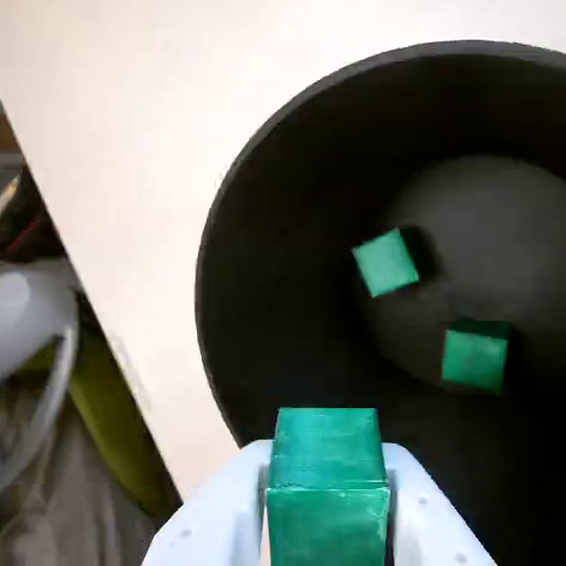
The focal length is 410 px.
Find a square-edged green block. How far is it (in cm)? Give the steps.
Location: (384, 262)
Edges: (374, 238), (396, 289)
Apparent span = √((396 − 374)² + (289 − 238)²) = 56 px
Actual span ≈ 2.5 cm
Distance from the camera = focal length × actual span ÷ apparent span = 410 × 2.5 ÷ 56 = 18.3 cm
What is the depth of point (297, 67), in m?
0.21
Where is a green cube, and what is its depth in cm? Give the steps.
Location: (474, 342)
Edges: (471, 385), (479, 321)
Apparent span = √((479 − 471)² + (385 − 321)²) = 64 px
Actual span ≈ 2.9 cm
Distance from the camera = focal length × actual span ÷ apparent span = 410 × 2.9 ÷ 64 = 18.6 cm
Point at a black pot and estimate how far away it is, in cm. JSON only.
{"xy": [560, 468], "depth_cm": 14.4}
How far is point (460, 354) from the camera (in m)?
0.18
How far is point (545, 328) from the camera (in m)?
0.18
